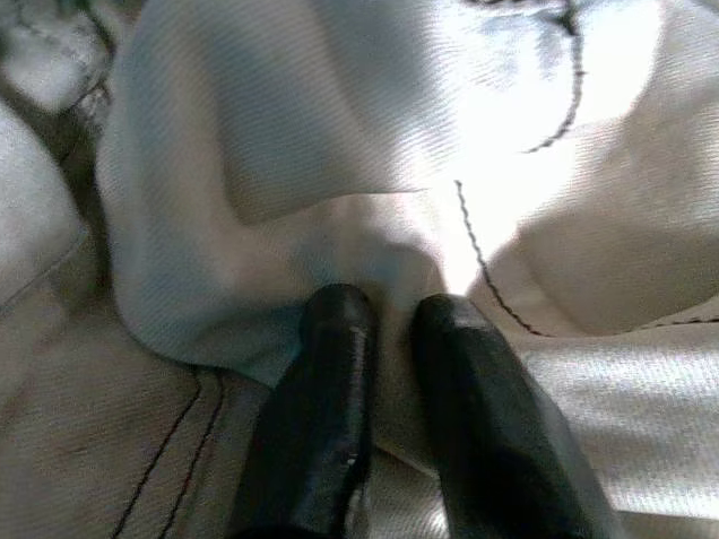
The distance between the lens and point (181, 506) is 2.8 in.
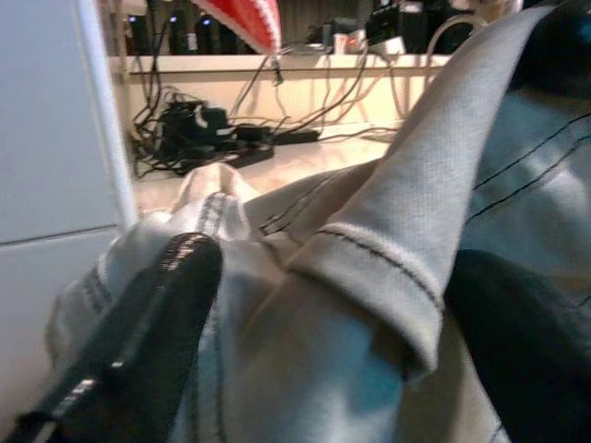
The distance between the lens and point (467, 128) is 3.3 in.
